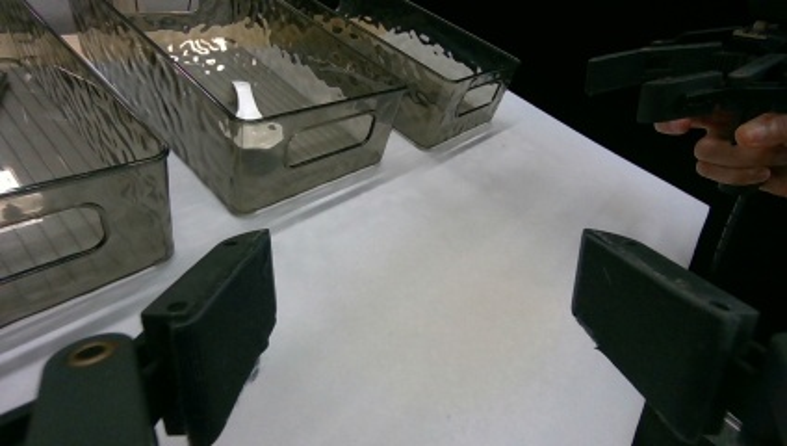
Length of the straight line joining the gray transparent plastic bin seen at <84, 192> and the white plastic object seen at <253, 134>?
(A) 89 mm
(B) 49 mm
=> A
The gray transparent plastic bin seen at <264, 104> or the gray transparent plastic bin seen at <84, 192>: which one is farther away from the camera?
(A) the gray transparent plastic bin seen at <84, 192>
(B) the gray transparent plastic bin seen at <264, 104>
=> B
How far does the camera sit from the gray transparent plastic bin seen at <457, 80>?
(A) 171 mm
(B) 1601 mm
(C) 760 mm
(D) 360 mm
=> D
